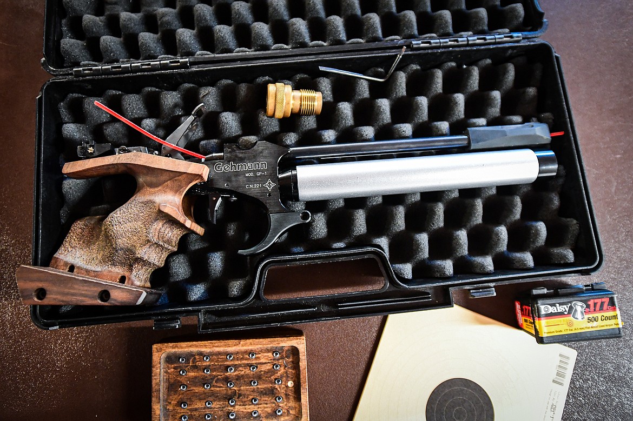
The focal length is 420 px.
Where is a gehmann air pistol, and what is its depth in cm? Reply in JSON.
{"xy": [263, 181], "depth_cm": 32.1}
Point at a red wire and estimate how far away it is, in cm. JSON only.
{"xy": [146, 131], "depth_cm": 34.0}
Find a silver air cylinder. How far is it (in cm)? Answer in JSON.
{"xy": [420, 174], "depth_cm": 33.1}
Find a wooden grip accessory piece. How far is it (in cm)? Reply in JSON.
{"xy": [118, 234], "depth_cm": 29.7}
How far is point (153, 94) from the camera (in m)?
0.355
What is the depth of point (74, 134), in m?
0.345
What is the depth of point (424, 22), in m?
0.373
